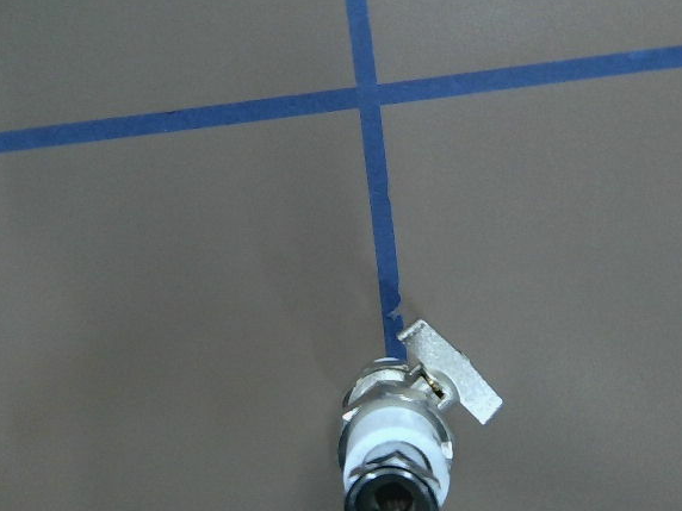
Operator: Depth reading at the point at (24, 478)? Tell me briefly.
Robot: Seen from the camera, the point at (24, 478) lies at a depth of 11.1 inches.
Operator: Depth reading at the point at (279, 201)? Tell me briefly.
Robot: Seen from the camera, the point at (279, 201) lies at a depth of 10.4 inches.
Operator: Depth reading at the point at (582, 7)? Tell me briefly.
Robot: Seen from the camera, the point at (582, 7) lies at a depth of 9.9 inches.
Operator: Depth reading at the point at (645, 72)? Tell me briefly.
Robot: Seen from the camera, the point at (645, 72) lies at a depth of 9.8 inches.
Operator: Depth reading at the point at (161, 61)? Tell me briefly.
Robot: Seen from the camera, the point at (161, 61) lies at a depth of 10.5 inches.
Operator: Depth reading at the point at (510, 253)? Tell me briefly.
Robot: Seen from the camera, the point at (510, 253) lies at a depth of 10.2 inches.
